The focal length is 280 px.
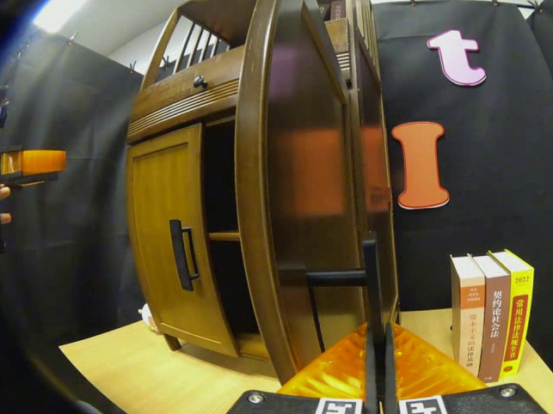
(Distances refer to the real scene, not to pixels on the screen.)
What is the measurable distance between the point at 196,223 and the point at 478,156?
82.4 centimetres

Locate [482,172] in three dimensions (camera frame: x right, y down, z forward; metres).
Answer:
(0.634, -0.124, 0.665)

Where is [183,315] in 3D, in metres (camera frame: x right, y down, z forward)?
(-0.245, 0.285, 0.589)

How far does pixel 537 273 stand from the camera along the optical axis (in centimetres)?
56.7

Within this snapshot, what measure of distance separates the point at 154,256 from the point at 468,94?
3.540 feet

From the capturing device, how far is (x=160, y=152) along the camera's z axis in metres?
0.56

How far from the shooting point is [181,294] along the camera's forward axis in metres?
0.57

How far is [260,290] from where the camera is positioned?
130 millimetres

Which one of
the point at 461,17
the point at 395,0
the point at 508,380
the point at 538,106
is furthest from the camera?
the point at 395,0

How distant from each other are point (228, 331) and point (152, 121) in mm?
524

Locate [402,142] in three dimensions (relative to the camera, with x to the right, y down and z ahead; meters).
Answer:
(0.395, -0.240, 0.780)

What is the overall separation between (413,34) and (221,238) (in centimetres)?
102.4

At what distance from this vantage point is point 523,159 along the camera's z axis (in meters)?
0.59

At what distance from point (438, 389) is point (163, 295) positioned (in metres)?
0.68

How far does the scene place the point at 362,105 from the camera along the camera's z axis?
0.37 metres

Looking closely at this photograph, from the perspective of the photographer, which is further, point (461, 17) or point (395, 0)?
point (395, 0)

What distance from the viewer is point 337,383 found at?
0.261 ft

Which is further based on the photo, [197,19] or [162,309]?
[197,19]

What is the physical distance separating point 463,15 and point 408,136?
709mm

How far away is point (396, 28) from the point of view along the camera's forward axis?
780mm

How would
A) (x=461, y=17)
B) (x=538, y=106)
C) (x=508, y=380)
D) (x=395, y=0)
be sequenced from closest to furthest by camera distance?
(x=508, y=380), (x=538, y=106), (x=461, y=17), (x=395, y=0)

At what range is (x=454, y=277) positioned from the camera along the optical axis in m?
0.42
